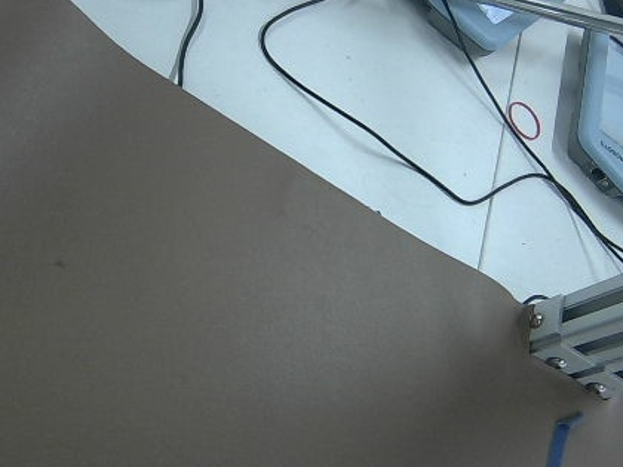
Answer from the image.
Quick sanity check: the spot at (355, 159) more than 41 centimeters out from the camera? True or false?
true
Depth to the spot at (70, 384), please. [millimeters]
Close to 269 millimeters.
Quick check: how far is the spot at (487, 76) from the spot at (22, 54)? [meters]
Estimated: 0.484 meters.
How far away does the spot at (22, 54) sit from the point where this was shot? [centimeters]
Its depth is about 31.3 centimeters.
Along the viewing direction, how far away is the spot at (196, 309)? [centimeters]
Roughly 30.9 centimeters from the viewpoint.
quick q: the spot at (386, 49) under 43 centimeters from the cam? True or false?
false
